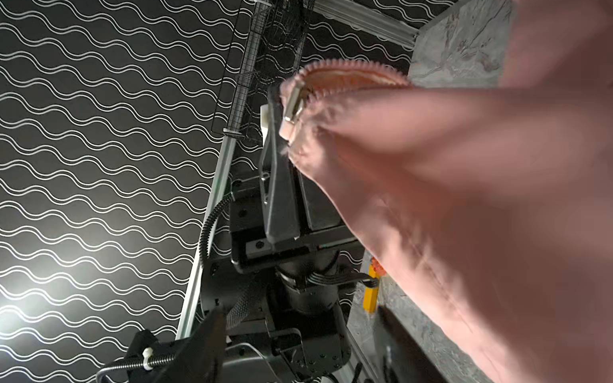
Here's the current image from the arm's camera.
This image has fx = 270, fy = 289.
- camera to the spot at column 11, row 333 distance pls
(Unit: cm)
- 58.0 centimeters
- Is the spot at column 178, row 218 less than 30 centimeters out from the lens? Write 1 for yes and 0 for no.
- 0
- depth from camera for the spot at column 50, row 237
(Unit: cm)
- 57.3 centimeters
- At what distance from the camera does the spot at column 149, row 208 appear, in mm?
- 618 millimeters
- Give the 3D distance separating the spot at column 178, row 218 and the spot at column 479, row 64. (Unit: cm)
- 68.0 centimeters
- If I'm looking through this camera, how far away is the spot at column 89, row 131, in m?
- 0.569 meters
